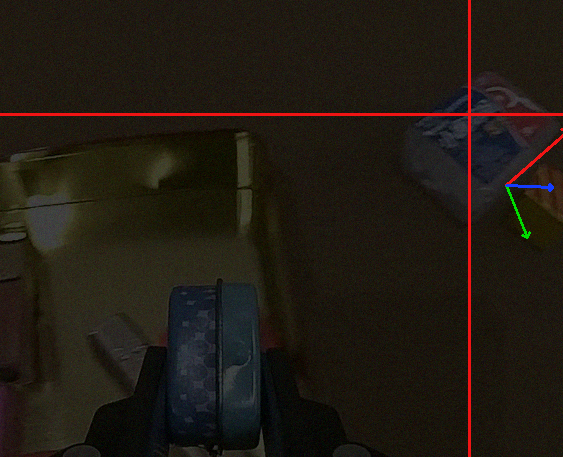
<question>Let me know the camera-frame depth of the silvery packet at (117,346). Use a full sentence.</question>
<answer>The depth of the silvery packet at (117,346) is 18.7 centimetres.</answer>
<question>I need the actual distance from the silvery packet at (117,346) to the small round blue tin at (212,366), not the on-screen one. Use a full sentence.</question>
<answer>The distance from the silvery packet at (117,346) to the small round blue tin at (212,366) is 9.8 centimetres.</answer>
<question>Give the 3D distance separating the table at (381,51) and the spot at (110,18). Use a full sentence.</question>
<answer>Going straight from the table at (381,51) to the spot at (110,18) covers 21.5 centimetres.</answer>
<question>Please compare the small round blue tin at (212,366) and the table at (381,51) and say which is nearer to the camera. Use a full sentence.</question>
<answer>The nearer to the camera, of the small round blue tin at (212,366) and the table at (381,51), is the small round blue tin.</answer>
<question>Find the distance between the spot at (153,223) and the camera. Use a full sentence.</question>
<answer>From the viewpoint of this photo, the spot at (153,223) is 25.3 centimetres away.</answer>
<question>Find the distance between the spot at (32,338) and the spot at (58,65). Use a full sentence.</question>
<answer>distance from the spot at (32,338) to the spot at (58,65) is roughly 22.2 centimetres</answer>
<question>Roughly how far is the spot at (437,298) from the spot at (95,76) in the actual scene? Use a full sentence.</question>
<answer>The distance separating the spot at (437,298) and the spot at (95,76) is roughly 26.5 centimetres.</answer>
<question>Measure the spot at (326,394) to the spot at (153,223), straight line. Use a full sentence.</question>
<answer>The estimated distance from the spot at (153,223) to the spot at (326,394) is 12.2 centimetres.</answer>
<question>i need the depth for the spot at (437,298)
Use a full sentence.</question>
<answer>Along the camera's viewing axis, the spot at (437,298) is 24.0 centimetres out.</answer>
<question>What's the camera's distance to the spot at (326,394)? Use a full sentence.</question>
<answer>Measured from the camera, the spot at (326,394) is 21.4 centimetres away.</answer>
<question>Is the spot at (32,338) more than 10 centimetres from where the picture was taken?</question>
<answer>yes</answer>
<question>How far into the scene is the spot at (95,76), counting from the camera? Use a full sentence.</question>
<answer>The depth of the spot at (95,76) is 32.2 centimetres.</answer>
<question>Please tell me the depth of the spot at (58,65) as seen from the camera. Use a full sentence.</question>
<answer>The scene depth at the spot at (58,65) is 32.9 centimetres.</answer>
